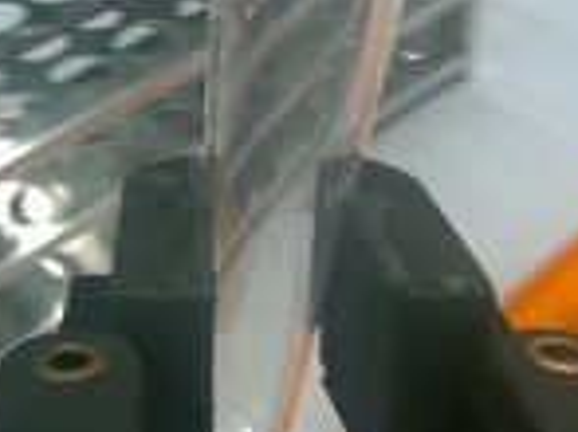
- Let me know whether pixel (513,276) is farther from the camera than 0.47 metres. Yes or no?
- No.
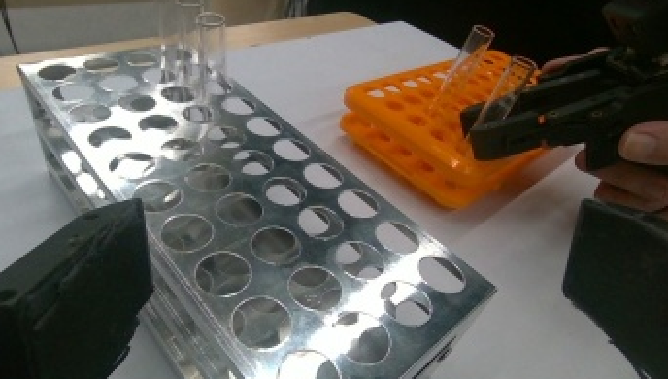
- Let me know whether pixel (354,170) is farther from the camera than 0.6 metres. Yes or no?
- No.
